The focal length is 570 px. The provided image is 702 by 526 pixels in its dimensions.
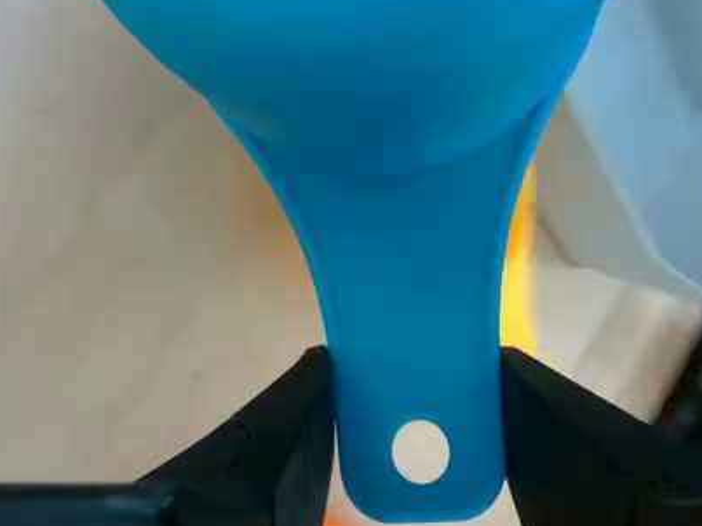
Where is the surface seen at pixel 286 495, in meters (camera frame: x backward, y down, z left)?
(-0.064, 0.027, 0.007)

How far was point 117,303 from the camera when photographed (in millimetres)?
184

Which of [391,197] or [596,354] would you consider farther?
[596,354]

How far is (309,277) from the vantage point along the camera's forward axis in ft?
0.72

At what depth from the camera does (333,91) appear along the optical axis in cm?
7.0

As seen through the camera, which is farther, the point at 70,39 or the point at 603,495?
the point at 70,39

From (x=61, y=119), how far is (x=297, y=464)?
0.15 meters

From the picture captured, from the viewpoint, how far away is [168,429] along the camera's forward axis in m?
0.20

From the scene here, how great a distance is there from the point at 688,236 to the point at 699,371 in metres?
0.12

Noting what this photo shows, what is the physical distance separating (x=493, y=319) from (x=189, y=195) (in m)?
0.13

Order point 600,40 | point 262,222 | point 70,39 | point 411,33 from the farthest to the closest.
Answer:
point 600,40 → point 262,222 → point 70,39 → point 411,33

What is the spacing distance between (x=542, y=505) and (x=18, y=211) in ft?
0.53

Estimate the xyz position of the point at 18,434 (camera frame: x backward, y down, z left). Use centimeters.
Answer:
(-17.3, 5.3, 10.2)

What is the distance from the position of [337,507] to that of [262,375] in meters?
0.07

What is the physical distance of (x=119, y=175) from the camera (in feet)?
0.59

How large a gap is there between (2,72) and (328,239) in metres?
0.13

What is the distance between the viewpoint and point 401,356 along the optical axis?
96mm

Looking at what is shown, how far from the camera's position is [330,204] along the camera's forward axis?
90 mm

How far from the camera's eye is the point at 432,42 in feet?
0.21

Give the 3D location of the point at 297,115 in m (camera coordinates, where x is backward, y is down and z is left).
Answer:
(-0.075, -0.019, 0.007)

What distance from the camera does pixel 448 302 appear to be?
0.309 feet

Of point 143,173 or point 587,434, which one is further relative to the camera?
point 143,173

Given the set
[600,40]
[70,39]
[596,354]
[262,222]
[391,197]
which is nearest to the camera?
[391,197]
